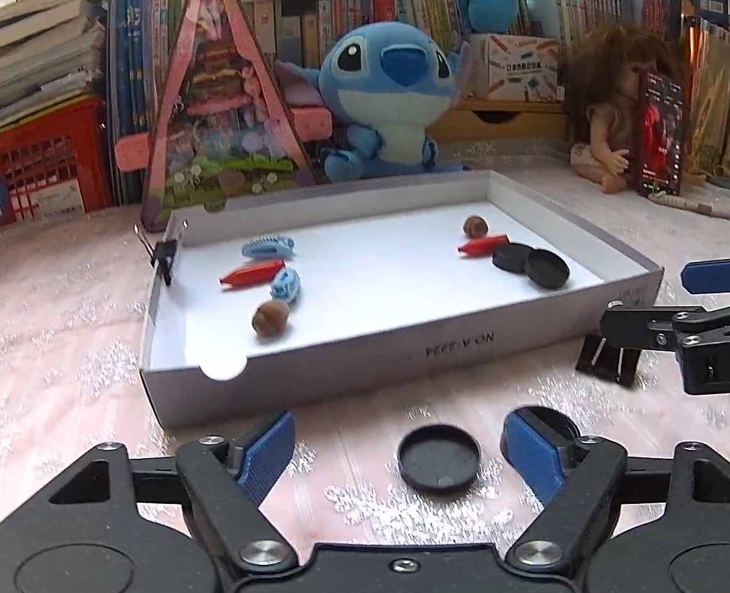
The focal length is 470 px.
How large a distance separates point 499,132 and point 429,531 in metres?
0.55

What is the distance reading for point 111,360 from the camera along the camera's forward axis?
24.0cm

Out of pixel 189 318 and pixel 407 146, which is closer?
pixel 189 318

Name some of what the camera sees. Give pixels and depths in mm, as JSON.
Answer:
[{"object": "cap", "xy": [439, 459], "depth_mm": 177}]

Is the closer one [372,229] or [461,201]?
[372,229]

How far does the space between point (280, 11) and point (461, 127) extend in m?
0.28

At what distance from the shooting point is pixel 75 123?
0.42m

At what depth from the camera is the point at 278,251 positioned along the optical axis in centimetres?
33.8

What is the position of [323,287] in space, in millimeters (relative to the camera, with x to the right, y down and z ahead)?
(-27, -6, 303)

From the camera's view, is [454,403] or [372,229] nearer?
[454,403]

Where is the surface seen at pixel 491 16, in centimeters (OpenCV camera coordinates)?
(16.1, -37.8, 53.2)

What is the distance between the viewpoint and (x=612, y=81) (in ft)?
1.63

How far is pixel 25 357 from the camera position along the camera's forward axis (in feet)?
0.79

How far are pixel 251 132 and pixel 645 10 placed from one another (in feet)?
2.21

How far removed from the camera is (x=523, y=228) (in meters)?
0.39

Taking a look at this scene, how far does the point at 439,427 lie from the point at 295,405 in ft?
0.21

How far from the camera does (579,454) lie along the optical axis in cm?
9.2

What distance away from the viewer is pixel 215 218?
0.38 meters
